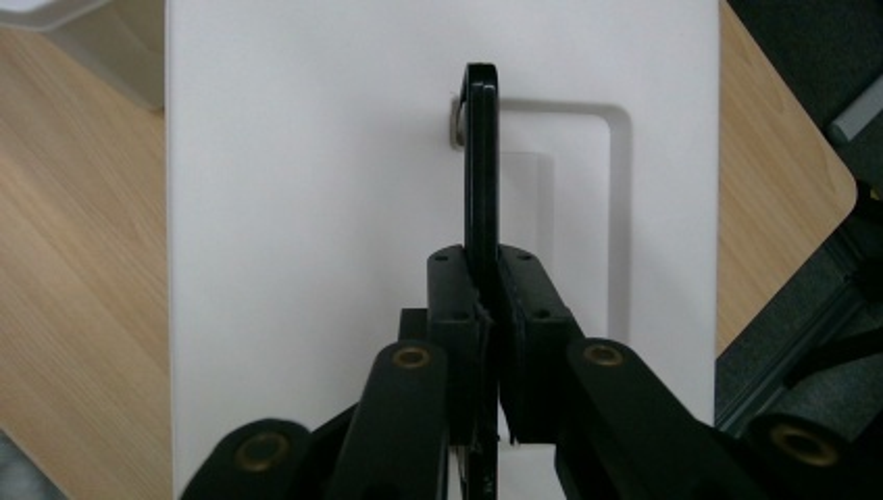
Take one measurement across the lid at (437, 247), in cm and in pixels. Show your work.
Physical size ≈ 16.5 cm
Edge pixels: (169, 247), (715, 247)
Apparent size = 715 - 169 = 546 px
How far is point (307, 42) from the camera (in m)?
0.112
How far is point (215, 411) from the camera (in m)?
0.122
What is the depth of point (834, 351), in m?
1.134
